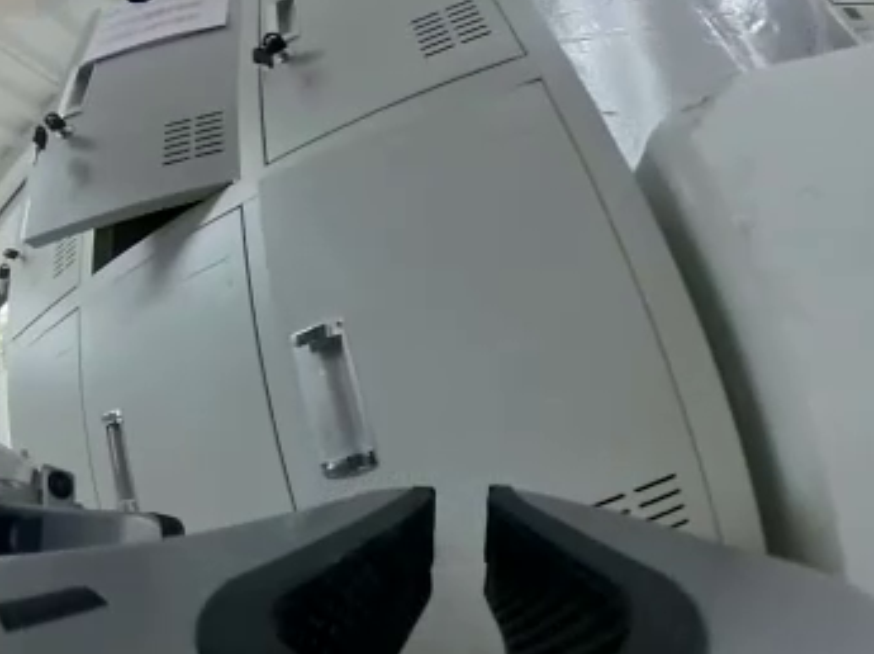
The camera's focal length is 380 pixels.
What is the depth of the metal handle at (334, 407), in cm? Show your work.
Physical size ≈ 11.2 cm
Endpoints: (312, 324), (353, 476)
Size in the image = sqrt((353 - 312)^2 + (476 - 324)^2) = 157 px
Depth = focal length * physical size / size in the image = 380 * 11.2 / 157 = 27.1 cm
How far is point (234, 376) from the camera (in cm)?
29.3
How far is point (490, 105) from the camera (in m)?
0.296
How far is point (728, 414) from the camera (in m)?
0.221
